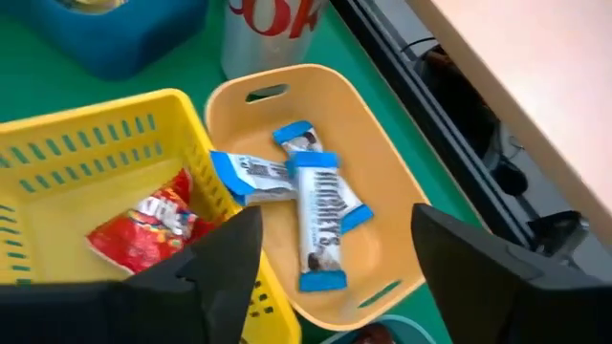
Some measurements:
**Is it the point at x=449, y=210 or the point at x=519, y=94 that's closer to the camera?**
the point at x=449, y=210

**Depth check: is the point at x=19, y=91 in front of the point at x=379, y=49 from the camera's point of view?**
yes

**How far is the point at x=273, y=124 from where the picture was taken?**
0.245 m

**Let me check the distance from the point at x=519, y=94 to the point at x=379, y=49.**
0.168 m

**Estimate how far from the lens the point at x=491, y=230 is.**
0.278 m

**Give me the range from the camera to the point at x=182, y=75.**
0.249 m

